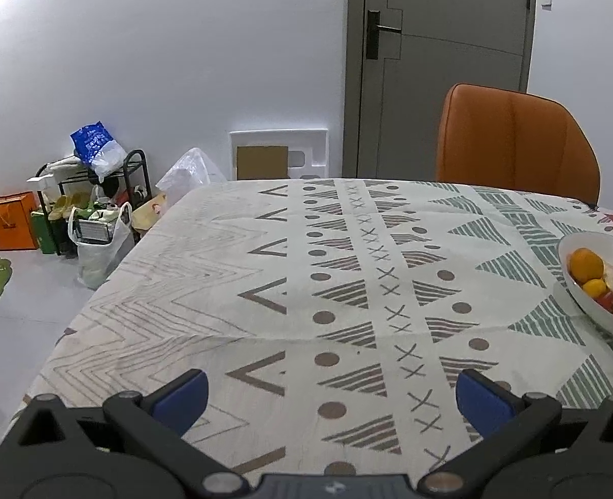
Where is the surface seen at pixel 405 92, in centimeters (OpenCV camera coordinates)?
(44.0, -72.6, 158.7)

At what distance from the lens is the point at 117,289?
346 millimetres

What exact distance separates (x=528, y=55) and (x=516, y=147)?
1.091 m

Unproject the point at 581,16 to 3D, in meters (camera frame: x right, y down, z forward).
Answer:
(1.040, -0.958, 0.971)

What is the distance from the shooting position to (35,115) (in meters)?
1.633

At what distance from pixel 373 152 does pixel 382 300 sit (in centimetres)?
151.8

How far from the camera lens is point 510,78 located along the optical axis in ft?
4.890

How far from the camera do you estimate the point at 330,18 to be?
4.730ft

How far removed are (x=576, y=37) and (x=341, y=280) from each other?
1533 mm

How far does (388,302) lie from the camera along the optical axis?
327mm

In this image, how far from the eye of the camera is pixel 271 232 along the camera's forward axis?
43.9 cm

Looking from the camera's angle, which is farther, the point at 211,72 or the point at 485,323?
the point at 211,72

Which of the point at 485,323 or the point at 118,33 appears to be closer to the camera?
the point at 485,323

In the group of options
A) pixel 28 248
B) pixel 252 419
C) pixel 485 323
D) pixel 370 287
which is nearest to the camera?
pixel 252 419

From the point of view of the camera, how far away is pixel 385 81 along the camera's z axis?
5.146 feet

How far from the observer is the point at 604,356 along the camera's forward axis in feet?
0.814

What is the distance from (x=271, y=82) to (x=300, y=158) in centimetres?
38.8

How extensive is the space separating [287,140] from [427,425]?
162.5 cm

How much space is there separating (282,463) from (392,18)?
1.726 meters

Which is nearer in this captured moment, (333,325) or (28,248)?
(333,325)

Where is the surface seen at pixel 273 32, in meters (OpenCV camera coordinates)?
(-0.162, -0.970, 1.484)

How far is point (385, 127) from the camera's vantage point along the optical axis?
167.8cm

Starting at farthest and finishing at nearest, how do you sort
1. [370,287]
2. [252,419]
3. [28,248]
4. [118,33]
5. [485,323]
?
[28,248], [118,33], [370,287], [485,323], [252,419]
